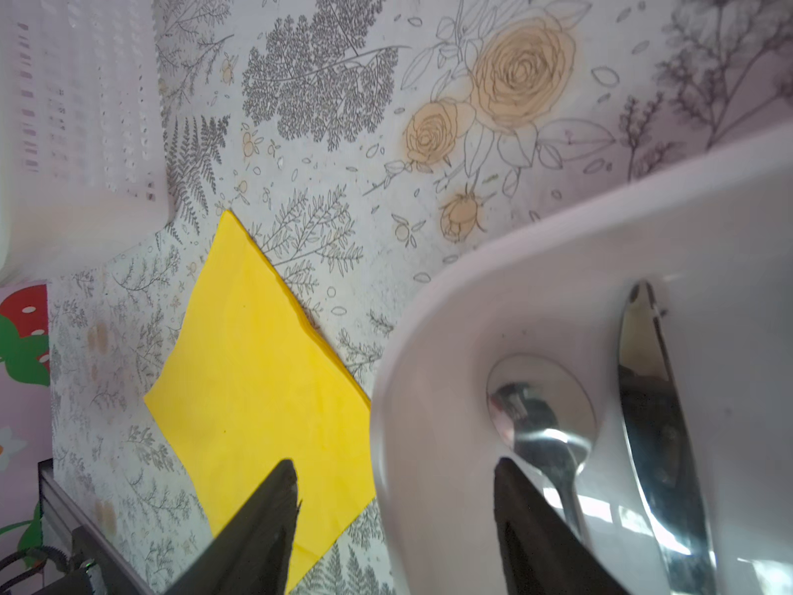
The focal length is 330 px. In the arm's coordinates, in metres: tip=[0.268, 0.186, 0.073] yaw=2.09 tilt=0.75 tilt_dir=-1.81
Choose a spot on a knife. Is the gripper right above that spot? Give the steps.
Knife: pixel (656, 432)
Where the gripper would land: (392, 481)
Error right in the image ≈ 0.064 m
Error up in the image ≈ 0.009 m
Image right, in the arm's axes = (cos(yaw), sin(yaw)) = (cos(2.09), sin(2.09)) = (-0.496, 0.868)
Image up, in the arm's axes = (-sin(yaw), cos(yaw)) = (-0.868, -0.496)
Move = error right × image right + error up × image up = 0.064 × (-0.496, 0.868) + 0.009 × (-0.868, -0.496) = (-0.040, 0.051) m
Target = tip + move = (0.268, 0.186) + (-0.040, 0.051) = (0.228, 0.237) m
Length of the move = √((-0.040)² + 0.051²) = 0.065 m
Lined up (within 0.02 m)? 0.065 ≥ 0.02, so no
